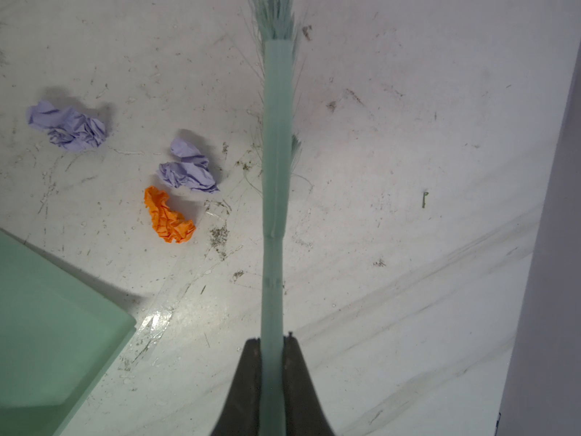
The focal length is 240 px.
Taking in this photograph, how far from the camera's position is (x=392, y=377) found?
11.12 inches

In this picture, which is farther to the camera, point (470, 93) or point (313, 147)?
point (470, 93)

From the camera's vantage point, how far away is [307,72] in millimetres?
197

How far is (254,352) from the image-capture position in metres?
0.083

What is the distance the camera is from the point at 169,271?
0.643ft

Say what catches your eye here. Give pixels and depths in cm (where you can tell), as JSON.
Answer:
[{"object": "brush", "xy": [277, 151]}, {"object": "dustpan", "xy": [0, 302], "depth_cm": 16.2}]

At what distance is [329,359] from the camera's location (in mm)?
256

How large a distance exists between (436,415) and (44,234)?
43.5 centimetres

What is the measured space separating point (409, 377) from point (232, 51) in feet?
1.147

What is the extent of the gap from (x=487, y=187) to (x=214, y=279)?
283mm

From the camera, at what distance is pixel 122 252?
18.3cm

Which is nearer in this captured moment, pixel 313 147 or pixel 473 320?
pixel 313 147

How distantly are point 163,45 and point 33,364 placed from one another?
0.814 ft

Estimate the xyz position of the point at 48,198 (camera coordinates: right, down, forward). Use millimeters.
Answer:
(-177, -14, 163)

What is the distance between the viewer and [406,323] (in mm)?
273

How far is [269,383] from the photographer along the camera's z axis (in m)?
0.078

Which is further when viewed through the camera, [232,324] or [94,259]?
[232,324]

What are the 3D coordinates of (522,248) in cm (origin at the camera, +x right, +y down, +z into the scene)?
(25.5, 3.1, 29.7)
